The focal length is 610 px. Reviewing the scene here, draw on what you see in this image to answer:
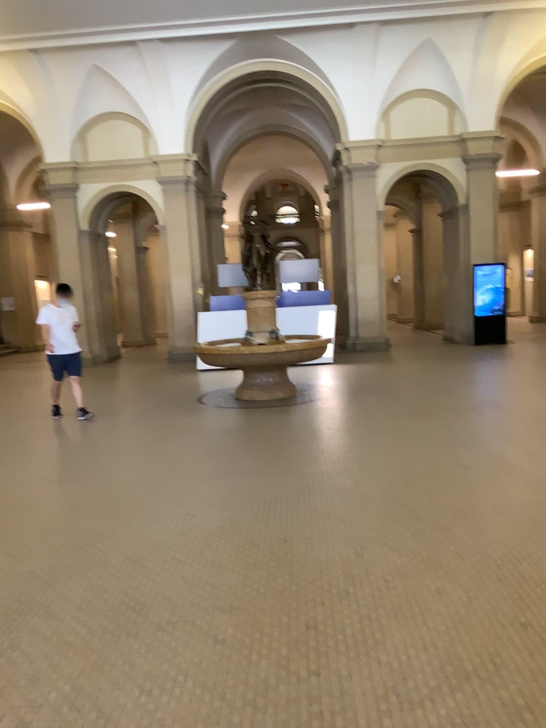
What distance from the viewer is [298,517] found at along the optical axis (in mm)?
3867

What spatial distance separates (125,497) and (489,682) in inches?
114

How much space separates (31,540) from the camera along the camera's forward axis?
376cm

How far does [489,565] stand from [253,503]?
165 centimetres

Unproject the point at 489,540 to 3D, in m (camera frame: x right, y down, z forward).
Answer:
(1.19, 0.99, 3.36)

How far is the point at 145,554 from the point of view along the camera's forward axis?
136 inches

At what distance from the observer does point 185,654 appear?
2463 millimetres

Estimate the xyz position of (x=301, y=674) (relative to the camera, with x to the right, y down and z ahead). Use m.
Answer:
(0.10, 1.19, 2.30)

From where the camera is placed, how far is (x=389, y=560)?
3193mm

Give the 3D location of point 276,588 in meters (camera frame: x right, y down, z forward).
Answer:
(0.01, 1.11, 2.96)

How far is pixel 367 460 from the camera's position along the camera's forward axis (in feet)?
16.2

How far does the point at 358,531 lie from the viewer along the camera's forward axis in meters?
3.59

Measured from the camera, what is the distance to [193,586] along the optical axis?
3.04 m

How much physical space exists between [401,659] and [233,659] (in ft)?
2.16

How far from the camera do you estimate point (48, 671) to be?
2.42 meters
